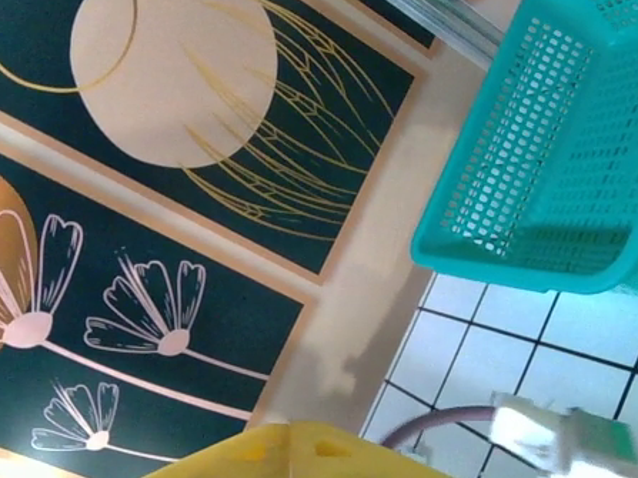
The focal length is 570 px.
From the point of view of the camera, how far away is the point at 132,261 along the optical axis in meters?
0.669

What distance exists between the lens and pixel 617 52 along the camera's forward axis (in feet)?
2.020

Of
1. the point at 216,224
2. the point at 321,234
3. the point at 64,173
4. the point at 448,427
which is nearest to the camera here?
the point at 448,427

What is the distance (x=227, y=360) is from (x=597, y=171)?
1.541 ft

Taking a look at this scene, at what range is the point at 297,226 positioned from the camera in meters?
0.744

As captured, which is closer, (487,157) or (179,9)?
(487,157)

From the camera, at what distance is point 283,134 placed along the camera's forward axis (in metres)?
0.732

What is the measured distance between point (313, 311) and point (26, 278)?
0.358m

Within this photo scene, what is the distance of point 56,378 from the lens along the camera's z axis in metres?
0.643

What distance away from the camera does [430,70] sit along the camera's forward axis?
0.802 meters

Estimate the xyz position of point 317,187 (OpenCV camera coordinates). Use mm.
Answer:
(-3, -68, 751)

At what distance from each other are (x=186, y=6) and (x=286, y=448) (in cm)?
69.6

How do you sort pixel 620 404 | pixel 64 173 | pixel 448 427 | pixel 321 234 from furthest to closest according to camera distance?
pixel 321 234 → pixel 64 173 → pixel 448 427 → pixel 620 404

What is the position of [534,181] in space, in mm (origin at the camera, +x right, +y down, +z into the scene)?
(229, -61, 619)

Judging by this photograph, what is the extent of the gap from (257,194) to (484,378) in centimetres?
34.7

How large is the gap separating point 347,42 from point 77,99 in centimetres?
35.4

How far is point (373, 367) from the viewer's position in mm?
789

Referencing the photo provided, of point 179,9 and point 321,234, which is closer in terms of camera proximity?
point 179,9

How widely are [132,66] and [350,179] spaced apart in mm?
313

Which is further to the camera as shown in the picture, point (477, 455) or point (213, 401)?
point (213, 401)

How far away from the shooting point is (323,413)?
0.767 meters

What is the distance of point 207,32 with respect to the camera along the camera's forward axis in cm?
69.0

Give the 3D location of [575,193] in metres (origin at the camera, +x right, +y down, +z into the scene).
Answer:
(0.252, -0.045, 0.573)
